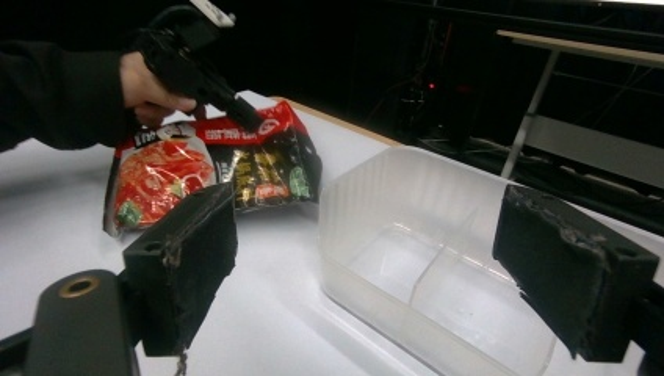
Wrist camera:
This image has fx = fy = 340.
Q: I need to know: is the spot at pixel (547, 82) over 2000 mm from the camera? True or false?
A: false
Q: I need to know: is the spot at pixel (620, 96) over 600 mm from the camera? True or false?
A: true
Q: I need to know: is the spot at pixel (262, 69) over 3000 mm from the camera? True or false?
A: false
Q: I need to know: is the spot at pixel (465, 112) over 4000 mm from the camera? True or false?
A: false
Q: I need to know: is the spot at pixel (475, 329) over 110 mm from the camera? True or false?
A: true
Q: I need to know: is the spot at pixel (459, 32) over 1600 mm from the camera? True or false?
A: true
